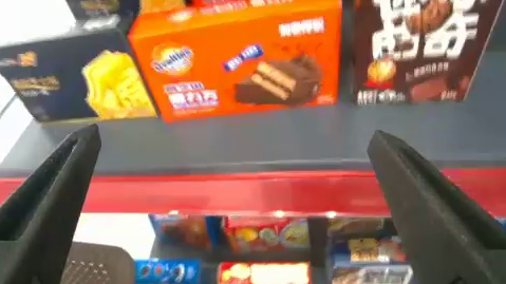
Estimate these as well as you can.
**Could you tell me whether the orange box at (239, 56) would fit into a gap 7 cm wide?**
No.

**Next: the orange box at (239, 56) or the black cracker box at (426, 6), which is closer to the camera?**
The black cracker box.

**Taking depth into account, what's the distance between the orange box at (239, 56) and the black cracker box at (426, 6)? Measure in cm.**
14.0 cm.

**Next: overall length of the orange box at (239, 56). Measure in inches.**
6.8 in.

